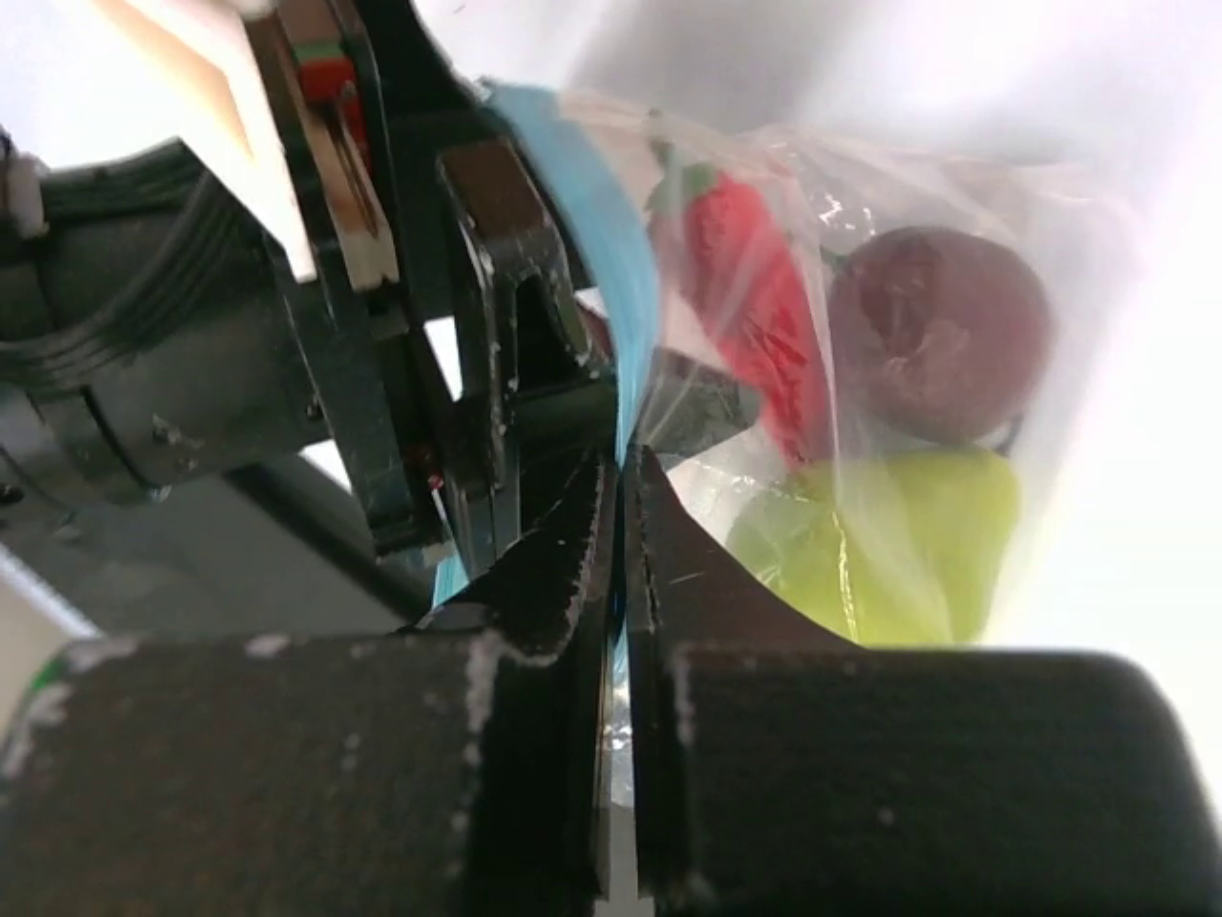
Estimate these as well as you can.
<question>Width of the purple fruit greater than 30 millimeters?</question>
<answer>yes</answer>
<question>I'd like the distance from the camera to the purple fruit. No need to be exact.</question>
<answer>267 millimeters</answer>
